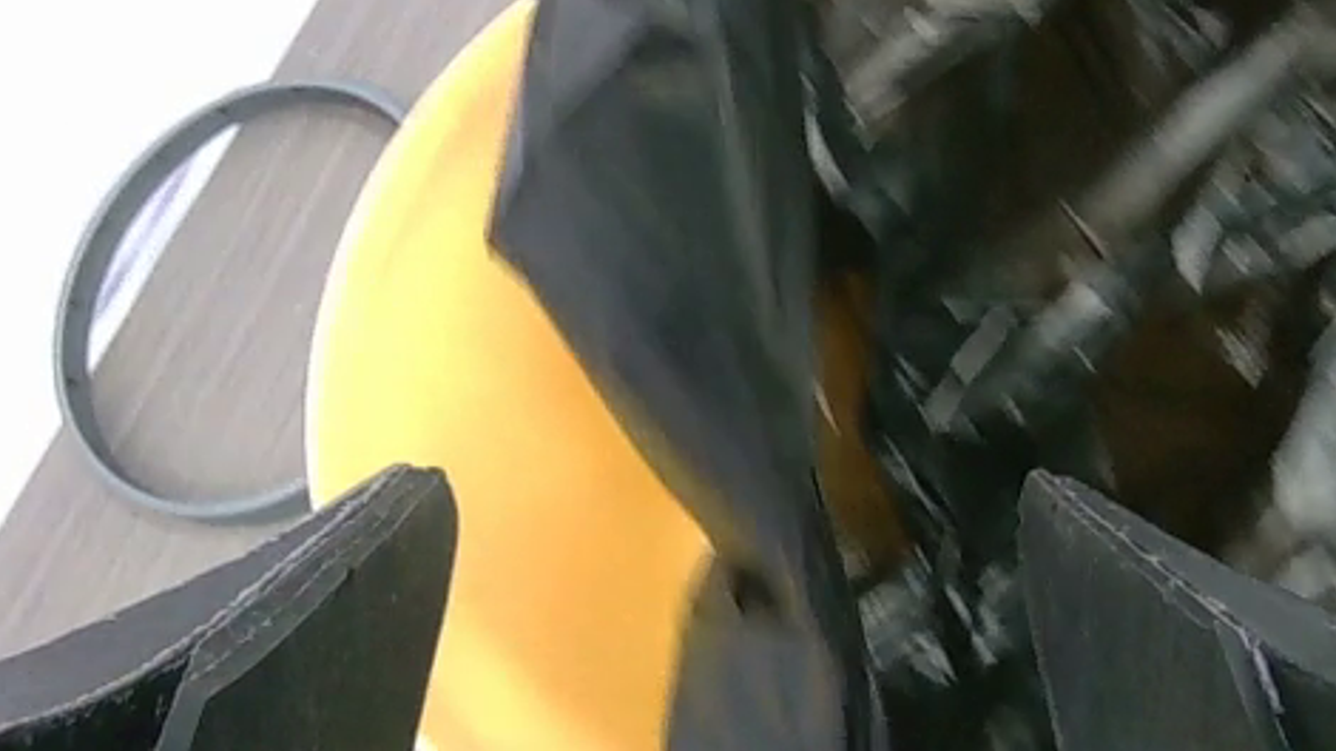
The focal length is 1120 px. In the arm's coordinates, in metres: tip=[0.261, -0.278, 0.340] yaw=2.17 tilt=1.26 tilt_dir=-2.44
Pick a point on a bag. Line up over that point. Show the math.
Bag: at (1087, 75)
Where the gripper would land: (733, 495)
Error right in the picture ≈ 0.055 m
Error up in the picture ≈ 0.098 m
Picture right, in the arm's axes = (cos(yaw), sin(yaw)) = (cos(2.17), sin(2.17)) = (-0.564, 0.826)
Picture up, in the arm's axes = (-sin(yaw), cos(yaw)) = (-0.826, -0.564)
Move = error right × picture right + error up × picture up = 0.055 × (-0.564, 0.826) + 0.098 × (-0.826, -0.564) = (-0.112, -0.010) m
Goal = tip + move = (0.261, -0.278) + (-0.112, -0.010) = (0.149, -0.288) m
Length of the move = √((-0.112)² + (-0.010)²) = 0.112 m
Already lined up (within 0.02 m)? 0.112 ≥ 0.02, so no
